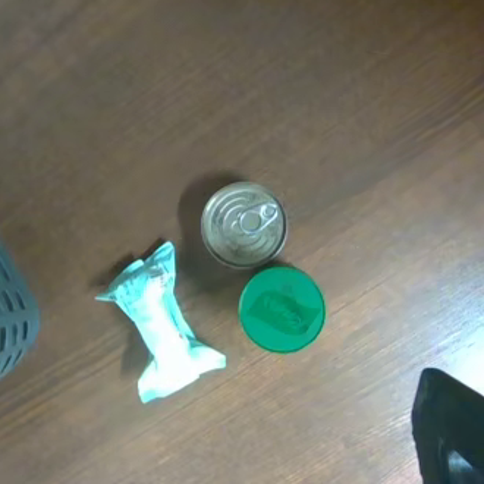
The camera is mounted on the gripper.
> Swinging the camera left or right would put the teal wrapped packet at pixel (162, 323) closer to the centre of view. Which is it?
Left.
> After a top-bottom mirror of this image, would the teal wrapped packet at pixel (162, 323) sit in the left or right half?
Left.
